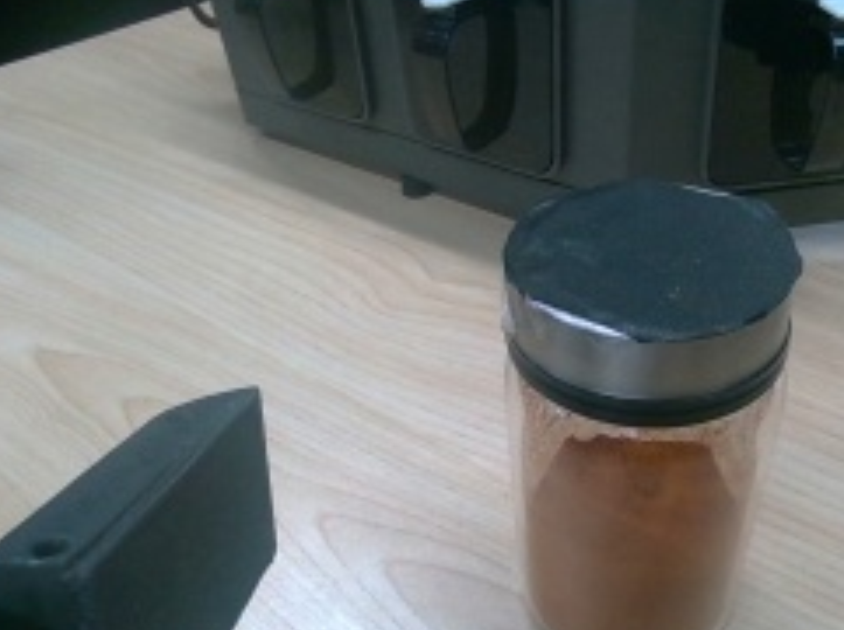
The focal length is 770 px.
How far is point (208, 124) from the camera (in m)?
0.51
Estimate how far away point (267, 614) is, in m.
0.23
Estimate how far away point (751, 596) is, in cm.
22.4
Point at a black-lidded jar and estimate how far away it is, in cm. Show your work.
Location: (649, 264)
Endpoints: (513, 425), (765, 425)
Span in the image = 765 − 513 = 252 px
Actual span ≈ 5.4 cm
Depth = focal length × actual span ÷ span in the image = 770 × 5.4 ÷ 252 = 16.5 cm
